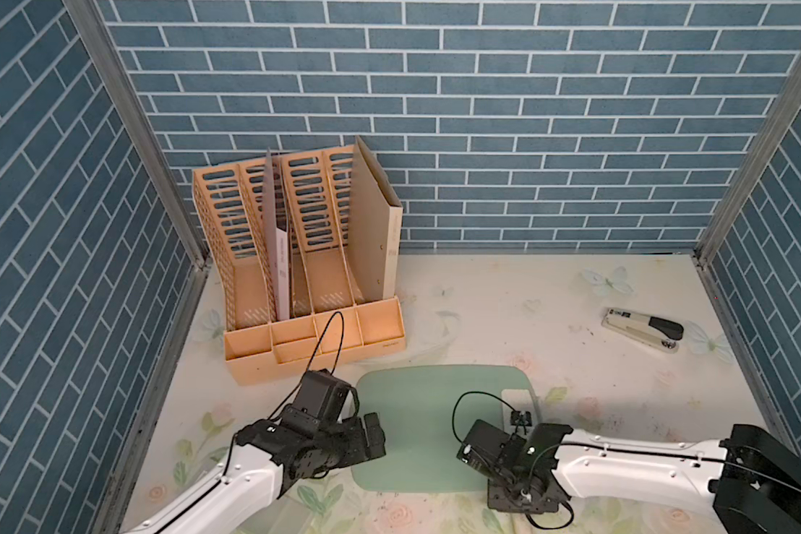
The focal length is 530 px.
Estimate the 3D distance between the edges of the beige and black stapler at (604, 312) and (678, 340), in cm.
14.8
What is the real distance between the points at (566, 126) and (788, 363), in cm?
61.1
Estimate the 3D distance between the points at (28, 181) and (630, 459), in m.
0.859
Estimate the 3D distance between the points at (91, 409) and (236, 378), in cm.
23.0
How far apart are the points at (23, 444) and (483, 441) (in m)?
0.618
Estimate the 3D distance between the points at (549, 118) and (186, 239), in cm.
82.9
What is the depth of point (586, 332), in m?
1.102
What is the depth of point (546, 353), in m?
1.065
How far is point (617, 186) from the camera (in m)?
1.130
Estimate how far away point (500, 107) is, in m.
0.995
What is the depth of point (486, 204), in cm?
116.9
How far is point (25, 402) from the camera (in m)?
0.735
